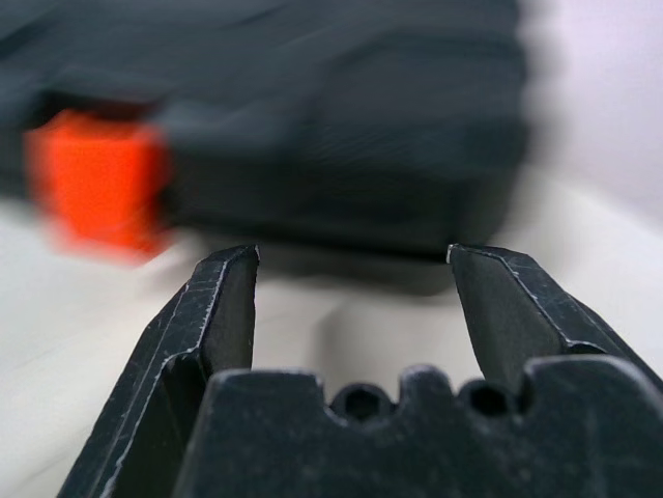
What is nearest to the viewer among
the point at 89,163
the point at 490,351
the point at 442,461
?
the point at 442,461

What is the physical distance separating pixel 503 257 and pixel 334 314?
0.062 meters

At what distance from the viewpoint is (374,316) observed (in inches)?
5.05

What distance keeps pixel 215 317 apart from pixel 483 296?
0.181 ft

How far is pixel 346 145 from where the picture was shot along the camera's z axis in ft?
0.337

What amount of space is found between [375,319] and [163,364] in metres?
0.080

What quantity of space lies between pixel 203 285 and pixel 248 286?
24mm

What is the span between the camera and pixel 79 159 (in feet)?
0.340

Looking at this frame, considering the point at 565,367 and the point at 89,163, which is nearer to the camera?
the point at 565,367

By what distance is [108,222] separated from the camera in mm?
109

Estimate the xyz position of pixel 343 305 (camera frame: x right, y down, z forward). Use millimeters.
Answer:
(6, 18, 131)

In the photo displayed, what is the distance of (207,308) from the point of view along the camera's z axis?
68mm

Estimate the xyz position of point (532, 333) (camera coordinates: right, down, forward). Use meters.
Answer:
(0.034, 0.014, 0.067)

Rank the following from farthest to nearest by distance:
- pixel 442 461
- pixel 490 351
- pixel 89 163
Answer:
pixel 89 163, pixel 490 351, pixel 442 461

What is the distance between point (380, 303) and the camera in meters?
0.130

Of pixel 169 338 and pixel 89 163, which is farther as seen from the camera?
pixel 89 163

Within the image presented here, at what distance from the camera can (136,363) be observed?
0.061m

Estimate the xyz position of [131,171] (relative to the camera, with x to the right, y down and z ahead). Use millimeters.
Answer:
(-49, -19, 103)

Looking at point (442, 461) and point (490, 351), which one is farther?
point (490, 351)

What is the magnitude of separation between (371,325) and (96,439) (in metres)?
0.086

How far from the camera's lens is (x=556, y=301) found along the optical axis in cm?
6.8

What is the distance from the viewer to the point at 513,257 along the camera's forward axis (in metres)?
0.080
